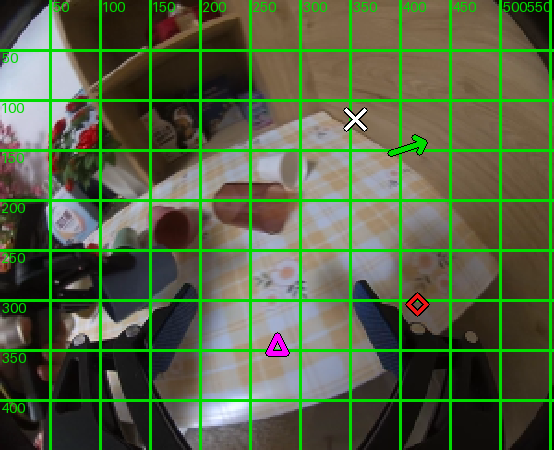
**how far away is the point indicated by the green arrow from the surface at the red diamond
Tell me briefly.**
Close to 23.2 centimeters.

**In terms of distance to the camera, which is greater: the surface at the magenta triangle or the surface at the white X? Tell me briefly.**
The more distant is the surface at the white X.

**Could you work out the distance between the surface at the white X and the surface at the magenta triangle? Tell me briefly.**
Somewhere around 45.1 centimeters.

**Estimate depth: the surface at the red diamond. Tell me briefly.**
Roughly 17.8 centimeters from the viewpoint.

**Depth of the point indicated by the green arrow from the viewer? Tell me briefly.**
I'd say 24.1 centimeters.

